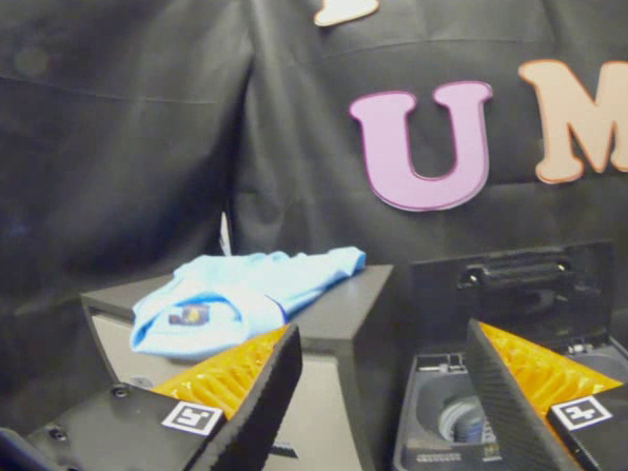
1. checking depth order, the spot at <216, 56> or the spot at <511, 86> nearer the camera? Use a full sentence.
Checking the spot at <216, 56> against the spot at <511, 86>, the one with less depth is the spot at <511, 86>.
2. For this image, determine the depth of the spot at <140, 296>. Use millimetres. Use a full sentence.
The distance between the lens and the spot at <140, 296> is 422 millimetres.
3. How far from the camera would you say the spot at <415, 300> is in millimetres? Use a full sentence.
Looking through the camera, the spot at <415, 300> is about 576 millimetres away.
